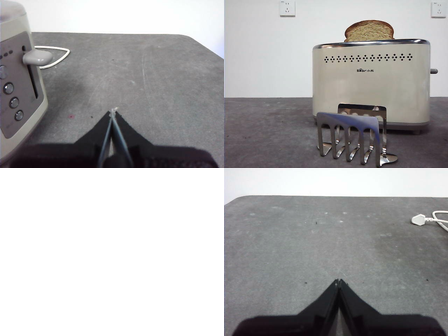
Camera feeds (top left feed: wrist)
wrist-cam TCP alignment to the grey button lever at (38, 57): Left 9.5cm / up 3.1cm.
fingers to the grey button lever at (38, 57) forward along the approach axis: 8.2cm.
